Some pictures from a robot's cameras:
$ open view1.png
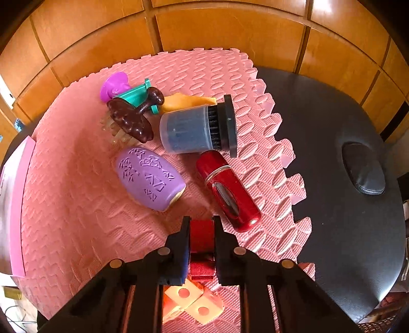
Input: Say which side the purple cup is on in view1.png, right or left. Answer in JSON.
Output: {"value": "left"}
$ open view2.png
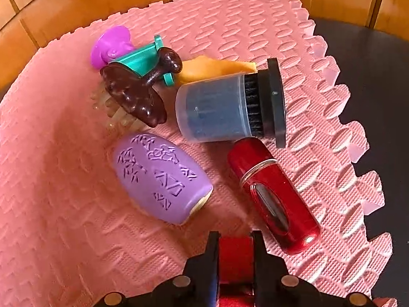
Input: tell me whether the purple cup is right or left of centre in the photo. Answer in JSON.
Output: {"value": "left"}
